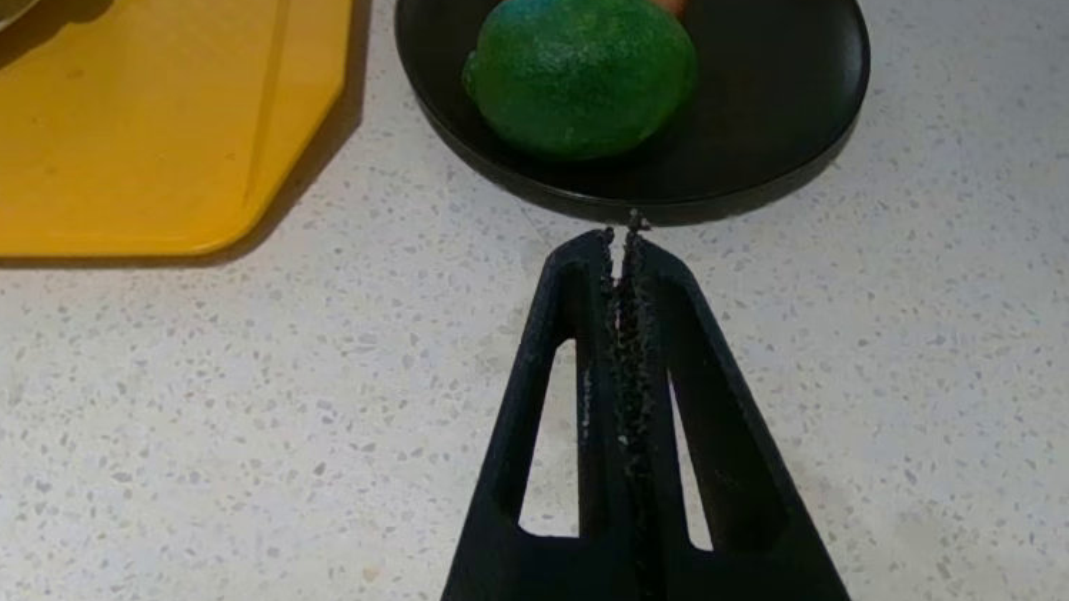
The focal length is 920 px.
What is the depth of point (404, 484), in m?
0.297
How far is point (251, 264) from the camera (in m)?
0.338
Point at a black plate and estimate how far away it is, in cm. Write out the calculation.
Pixel: (758, 129)
Edge pixels: (398, 47), (868, 47)
Size in pixels = 868 - 398 = 470 px
Real size ~ 19.7 cm
Depth = focal length * real size / size in pixels = 920 * 19.7 / 470 = 38.6 cm
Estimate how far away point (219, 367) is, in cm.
31.6
